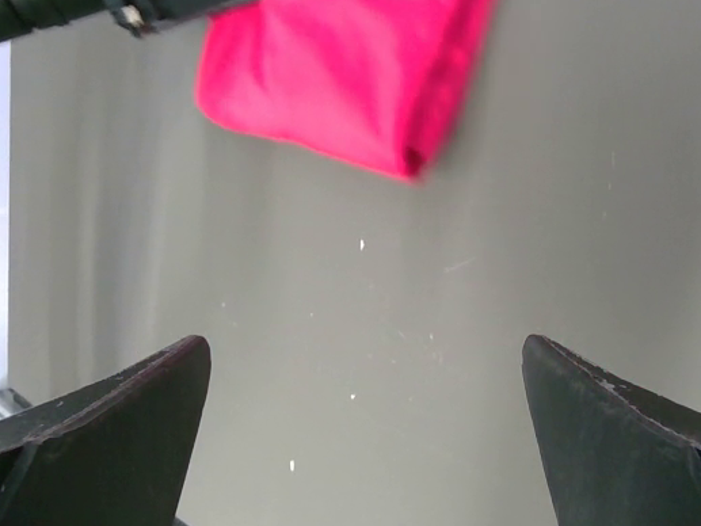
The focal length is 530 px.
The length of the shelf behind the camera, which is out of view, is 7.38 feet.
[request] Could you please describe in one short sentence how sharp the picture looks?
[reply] The picture looks somewhat soft and blurry.
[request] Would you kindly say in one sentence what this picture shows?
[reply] The picture shows a folded bright pink cloth on a grey surface marked with small white specks, with two dark gripper fingers at the lower corners and part of a black object at the upper left.
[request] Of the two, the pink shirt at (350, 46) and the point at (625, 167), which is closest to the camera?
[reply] The point at (625, 167).
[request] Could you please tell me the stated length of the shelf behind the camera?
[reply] The stated length of the shelf is 7.38 feet.
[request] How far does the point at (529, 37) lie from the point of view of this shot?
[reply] Close to 28.3 centimeters.
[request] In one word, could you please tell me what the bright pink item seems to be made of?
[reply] Fabric
